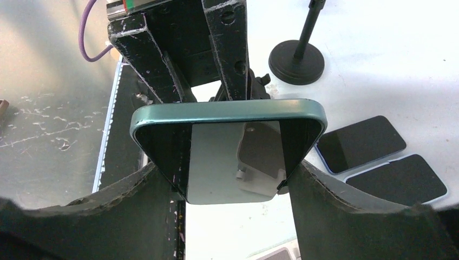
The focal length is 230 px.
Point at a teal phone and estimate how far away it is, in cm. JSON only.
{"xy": [227, 148], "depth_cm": 9.6}
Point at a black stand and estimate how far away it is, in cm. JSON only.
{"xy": [297, 63], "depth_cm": 46.3}
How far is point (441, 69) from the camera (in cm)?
48.3
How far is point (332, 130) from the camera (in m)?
0.41
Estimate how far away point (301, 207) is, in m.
0.12
